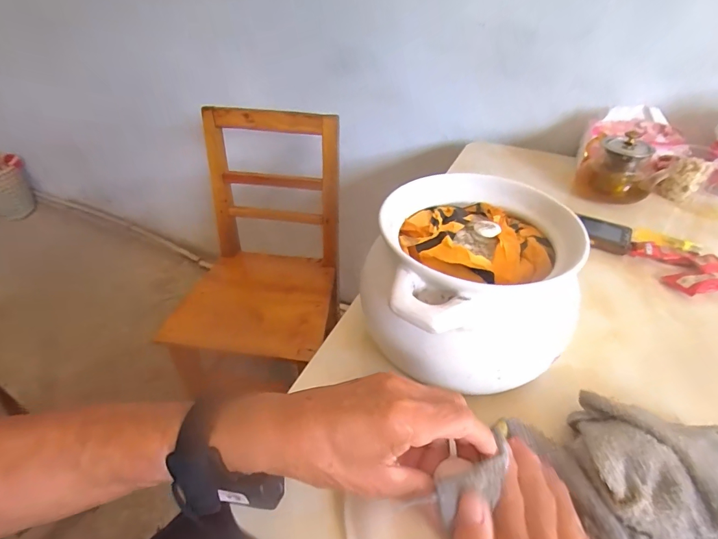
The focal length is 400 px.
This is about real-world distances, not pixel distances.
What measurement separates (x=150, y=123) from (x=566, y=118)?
4.061 feet

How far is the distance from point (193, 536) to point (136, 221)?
157.6cm

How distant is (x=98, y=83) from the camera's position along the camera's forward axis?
126.4cm

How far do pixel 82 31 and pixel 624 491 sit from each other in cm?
146.0

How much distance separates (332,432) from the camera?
0.244 m

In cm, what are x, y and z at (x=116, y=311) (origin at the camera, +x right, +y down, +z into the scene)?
(-90.2, 15.6, 148.0)

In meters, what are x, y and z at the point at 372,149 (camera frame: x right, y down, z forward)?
(0.045, -0.408, 1.347)

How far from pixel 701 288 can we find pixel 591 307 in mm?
140

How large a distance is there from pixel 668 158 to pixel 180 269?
1.462 metres

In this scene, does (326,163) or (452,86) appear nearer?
(326,163)

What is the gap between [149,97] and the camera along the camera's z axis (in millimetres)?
1217

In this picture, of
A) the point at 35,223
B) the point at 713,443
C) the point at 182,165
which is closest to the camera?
the point at 713,443

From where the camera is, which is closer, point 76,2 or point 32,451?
point 32,451

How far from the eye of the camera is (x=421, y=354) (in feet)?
1.083

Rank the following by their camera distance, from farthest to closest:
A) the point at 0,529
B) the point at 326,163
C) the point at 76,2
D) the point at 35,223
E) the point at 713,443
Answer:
the point at 35,223 → the point at 76,2 → the point at 326,163 → the point at 713,443 → the point at 0,529

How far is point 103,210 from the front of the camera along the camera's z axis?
1788 millimetres

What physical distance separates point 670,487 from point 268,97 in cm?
114.4

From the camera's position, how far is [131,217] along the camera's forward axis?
1753 mm

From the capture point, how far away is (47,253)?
1.698 meters

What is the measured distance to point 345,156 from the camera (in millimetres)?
1366

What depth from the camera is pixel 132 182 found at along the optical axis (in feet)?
5.215

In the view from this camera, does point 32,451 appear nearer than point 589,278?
Yes

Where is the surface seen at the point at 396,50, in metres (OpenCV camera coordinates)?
(0.091, -0.525, 0.952)
